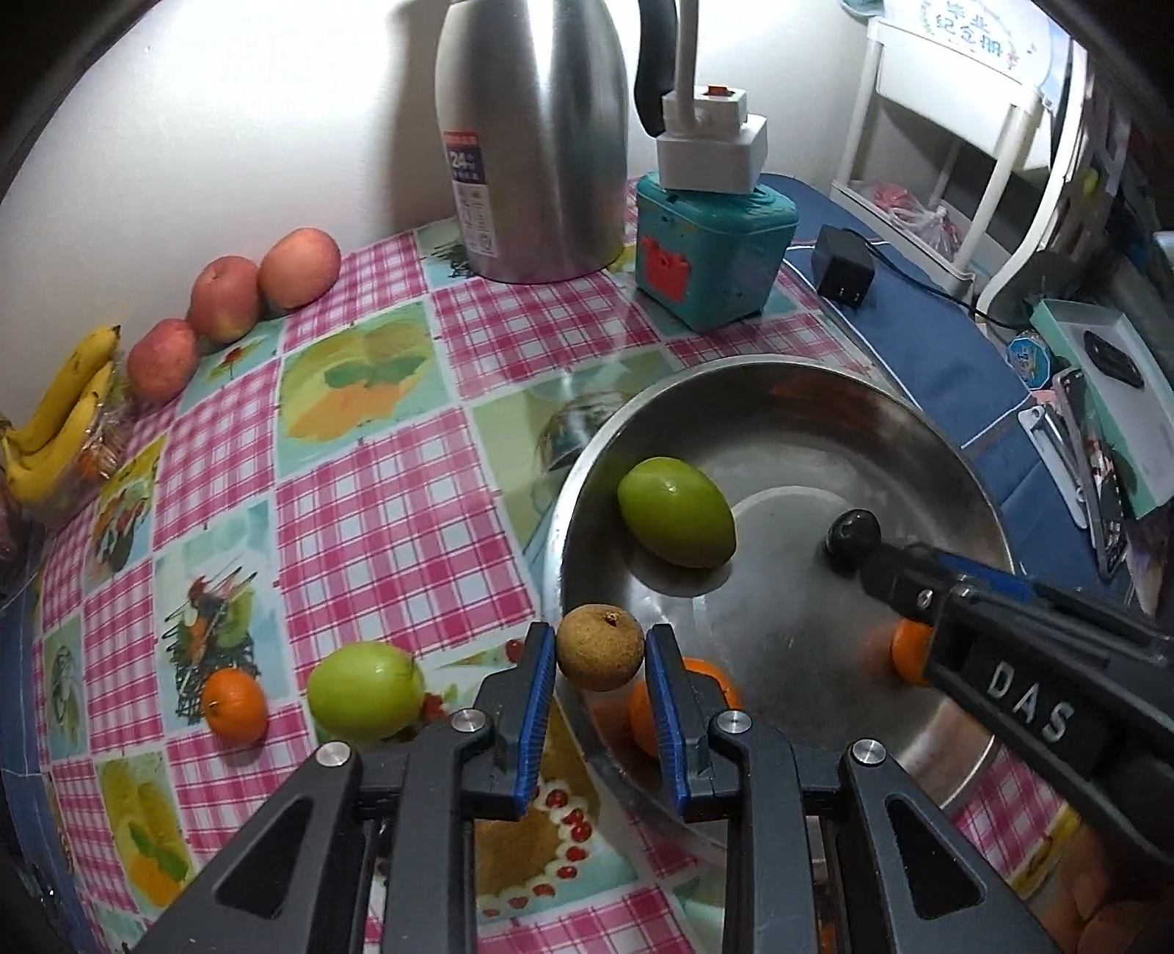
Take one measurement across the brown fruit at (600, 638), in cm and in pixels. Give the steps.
Actual size ≈ 2.4 cm
Endpoints: (600, 604), (600, 692)
Size in the image = 692 − 604 = 88 px
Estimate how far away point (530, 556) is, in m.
0.197
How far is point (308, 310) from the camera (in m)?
0.291
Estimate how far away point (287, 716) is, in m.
0.161
